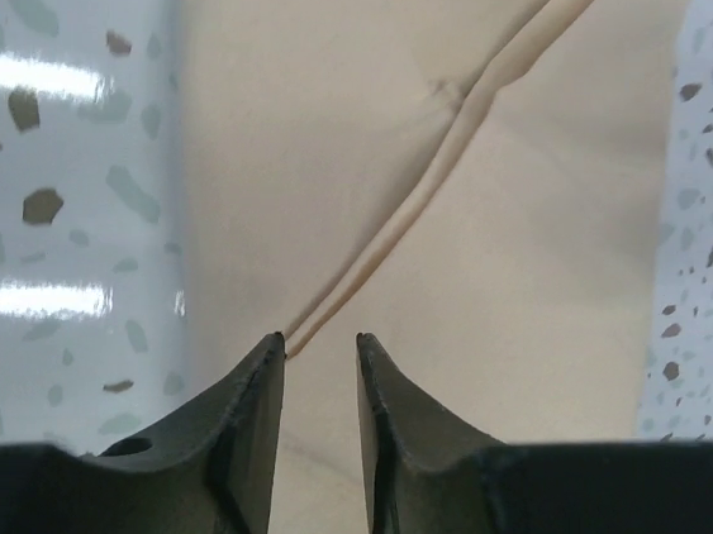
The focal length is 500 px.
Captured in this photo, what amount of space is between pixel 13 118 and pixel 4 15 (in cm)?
4.0

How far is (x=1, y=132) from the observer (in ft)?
0.665

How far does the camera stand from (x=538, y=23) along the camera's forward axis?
0.905 feet

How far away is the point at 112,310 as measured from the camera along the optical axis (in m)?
0.238

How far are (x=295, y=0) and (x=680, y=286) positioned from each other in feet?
1.156

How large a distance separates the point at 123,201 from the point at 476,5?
0.207 meters

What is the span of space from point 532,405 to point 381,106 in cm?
19.3

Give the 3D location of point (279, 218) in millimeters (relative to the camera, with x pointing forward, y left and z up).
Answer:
(254, 40, 25)

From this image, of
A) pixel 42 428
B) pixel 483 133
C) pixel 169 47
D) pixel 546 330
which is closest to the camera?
pixel 169 47

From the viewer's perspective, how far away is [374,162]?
26.5cm

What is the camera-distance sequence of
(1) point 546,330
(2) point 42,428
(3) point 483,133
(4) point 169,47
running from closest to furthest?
(4) point 169,47, (2) point 42,428, (3) point 483,133, (1) point 546,330

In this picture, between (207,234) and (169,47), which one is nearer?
(169,47)

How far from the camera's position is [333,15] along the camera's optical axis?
0.772 ft

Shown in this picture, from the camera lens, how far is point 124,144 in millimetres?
220

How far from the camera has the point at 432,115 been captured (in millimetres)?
269

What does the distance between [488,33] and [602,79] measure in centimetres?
8.6

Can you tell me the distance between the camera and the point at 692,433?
0.444 meters

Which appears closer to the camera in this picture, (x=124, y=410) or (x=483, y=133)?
(x=124, y=410)

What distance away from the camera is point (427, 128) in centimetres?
27.0

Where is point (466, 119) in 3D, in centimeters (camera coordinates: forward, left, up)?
(26.1, -5.8, 7.8)

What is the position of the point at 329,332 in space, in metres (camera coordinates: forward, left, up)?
(0.269, 0.015, -0.035)

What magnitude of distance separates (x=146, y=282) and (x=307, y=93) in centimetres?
12.2

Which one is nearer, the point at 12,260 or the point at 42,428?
the point at 12,260
